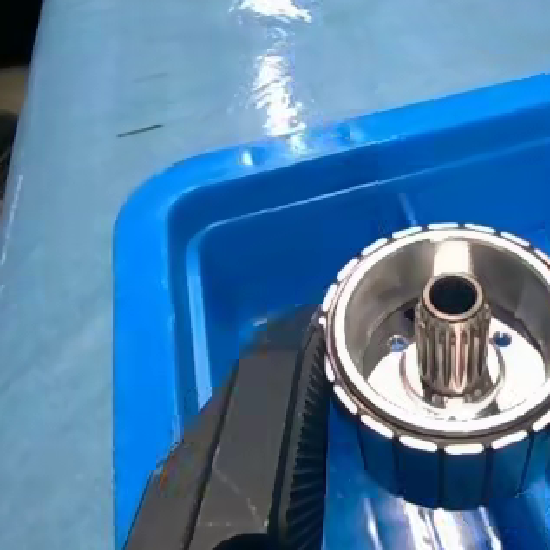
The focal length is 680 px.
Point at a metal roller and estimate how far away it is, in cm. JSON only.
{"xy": [455, 360], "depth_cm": 8.6}
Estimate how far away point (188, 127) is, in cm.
26.4
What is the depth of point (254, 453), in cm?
6.6
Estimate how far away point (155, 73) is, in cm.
28.9
